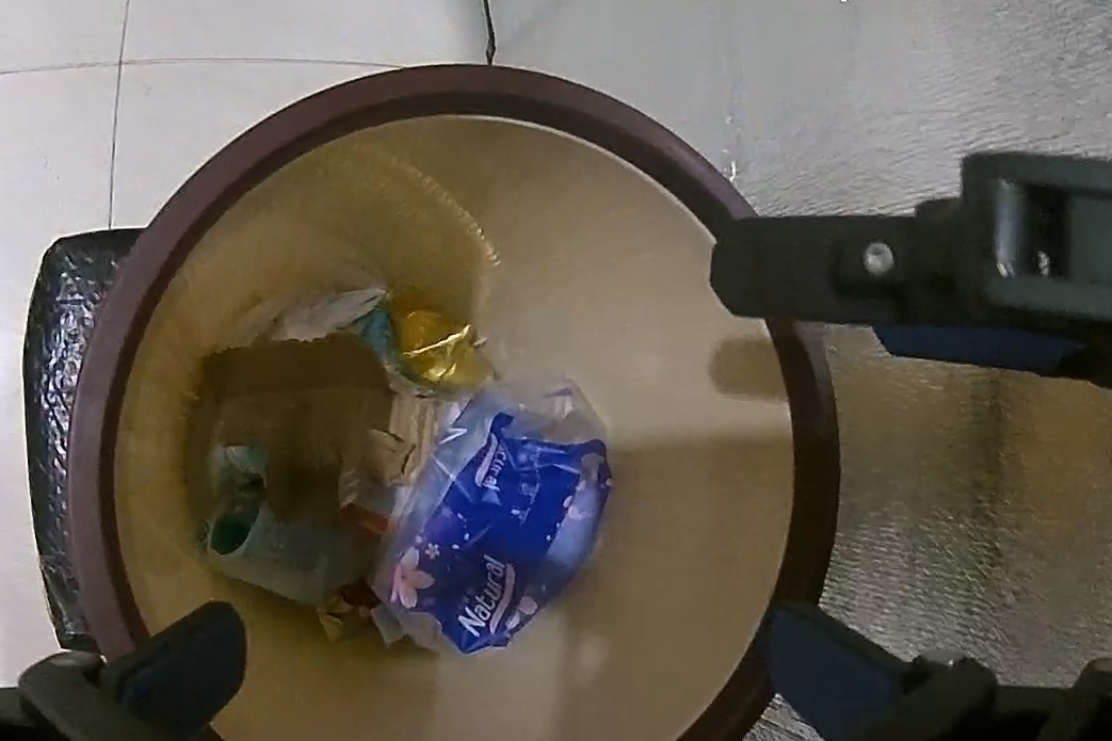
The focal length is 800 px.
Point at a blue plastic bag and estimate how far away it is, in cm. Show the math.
Position in the image: (495, 525)
Opposite edges: (420, 642), (580, 397)
Size in pixels = √((580 - 420)² + (642 - 397)²) = 293 px
Actual size ≈ 13.9 cm
Distance = focal length · actual size / size in pixels = 800 · 13.9 / 293 = 38.0 cm
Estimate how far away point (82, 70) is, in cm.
60.9
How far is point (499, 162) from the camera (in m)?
0.265
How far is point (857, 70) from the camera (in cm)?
31.6
